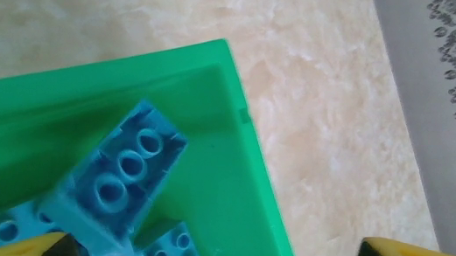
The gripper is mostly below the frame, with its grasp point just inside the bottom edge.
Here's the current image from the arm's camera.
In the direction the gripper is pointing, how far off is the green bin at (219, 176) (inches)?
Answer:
3 inches.
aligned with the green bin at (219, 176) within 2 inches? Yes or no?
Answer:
Yes.
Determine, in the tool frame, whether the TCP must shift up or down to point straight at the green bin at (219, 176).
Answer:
Down.
